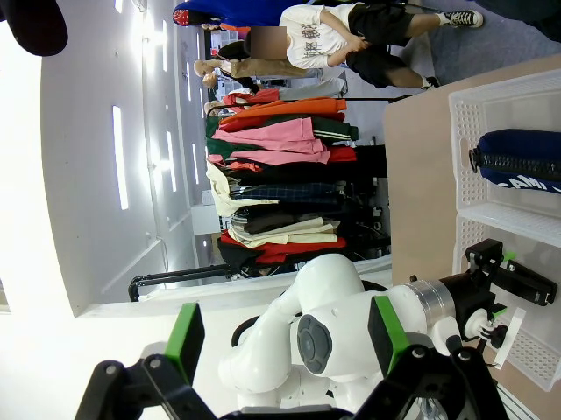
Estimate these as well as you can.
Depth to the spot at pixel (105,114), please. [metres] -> 2.679 m
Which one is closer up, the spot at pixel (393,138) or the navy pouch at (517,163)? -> the navy pouch at (517,163)
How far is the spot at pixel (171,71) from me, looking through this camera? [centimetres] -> 522.4 cm
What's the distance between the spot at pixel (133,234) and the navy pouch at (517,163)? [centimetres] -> 341.9 cm
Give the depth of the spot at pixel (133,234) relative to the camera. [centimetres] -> 316.0 cm
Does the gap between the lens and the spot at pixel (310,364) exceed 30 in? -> no
